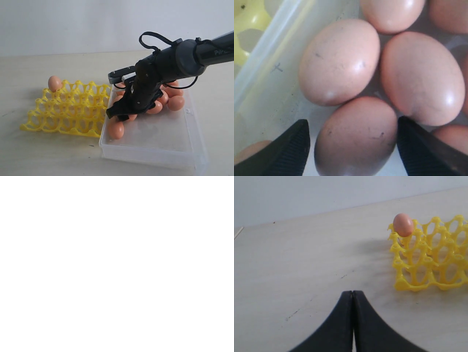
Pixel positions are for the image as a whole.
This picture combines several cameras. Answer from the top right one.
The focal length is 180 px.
distance, fingertips to the yellow tray at column 243, row 22: 9.4 centimeters
